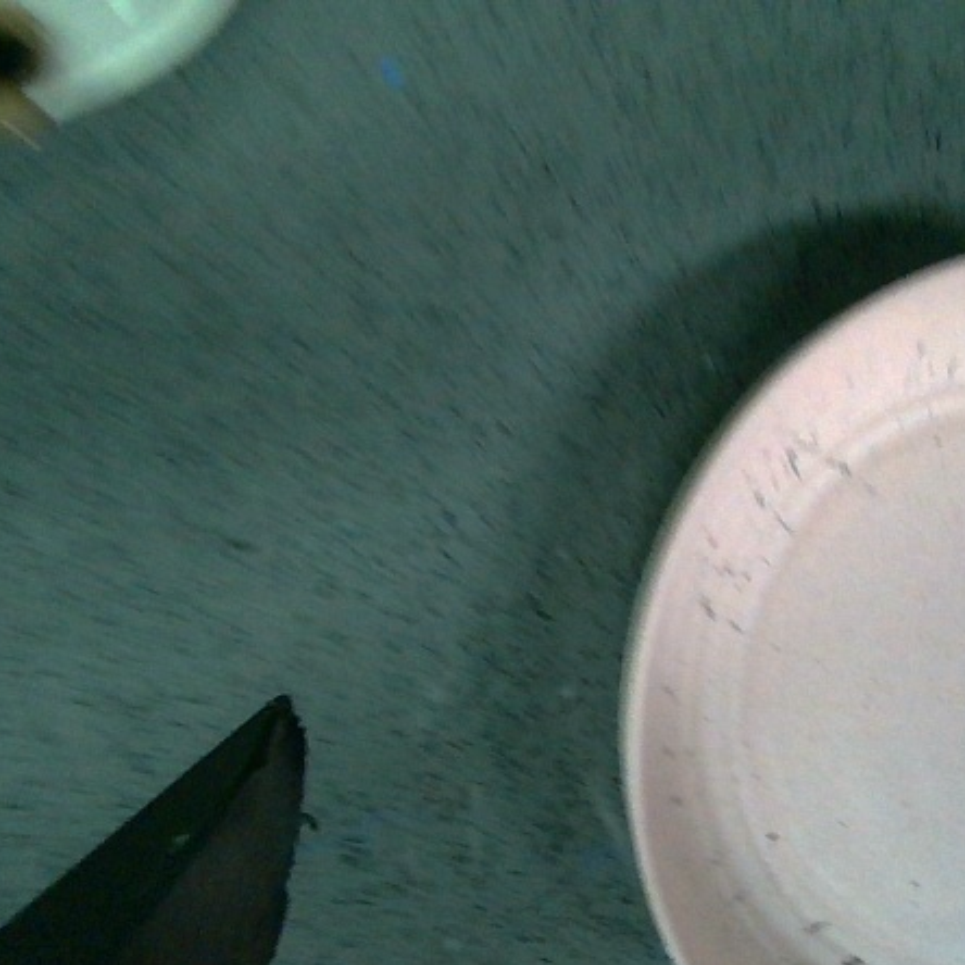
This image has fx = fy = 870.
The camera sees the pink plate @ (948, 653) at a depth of twenty-three centimetres.
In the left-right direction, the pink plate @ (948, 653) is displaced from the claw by ten centimetres right.
